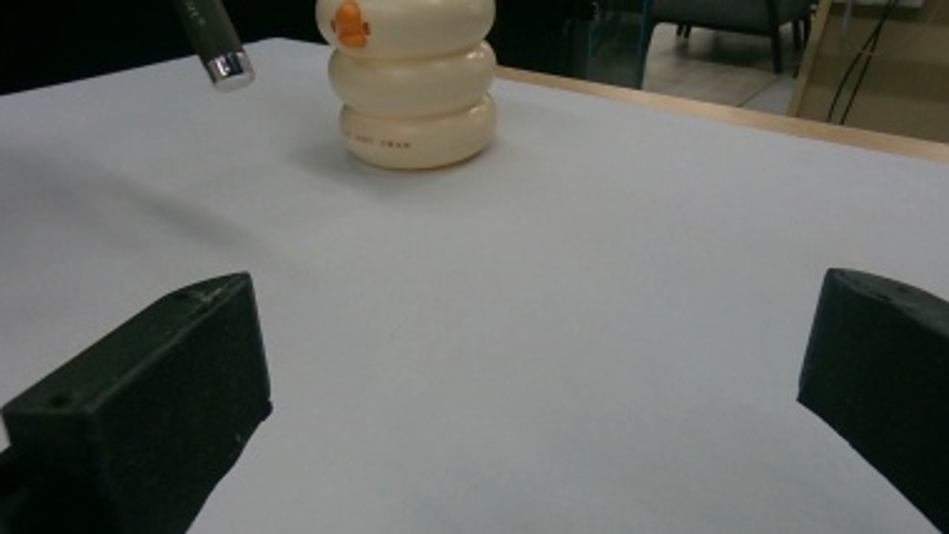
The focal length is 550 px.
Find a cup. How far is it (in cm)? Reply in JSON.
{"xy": [409, 83], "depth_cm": 30.1}
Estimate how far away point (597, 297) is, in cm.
22.8
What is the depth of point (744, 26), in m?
2.84
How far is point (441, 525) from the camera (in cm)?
14.8
